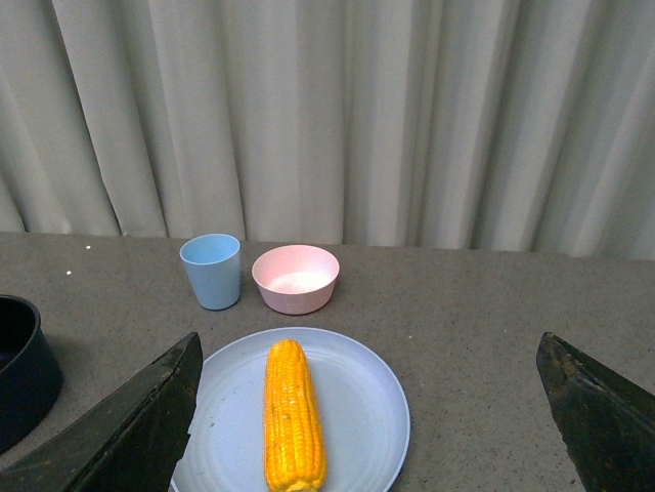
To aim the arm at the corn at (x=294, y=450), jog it 3.5 cm to the left and 23.2 cm down.
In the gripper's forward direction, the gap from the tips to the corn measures 12.6 cm.
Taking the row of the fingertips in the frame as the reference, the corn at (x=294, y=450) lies below it.
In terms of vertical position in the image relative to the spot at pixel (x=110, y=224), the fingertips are further down.
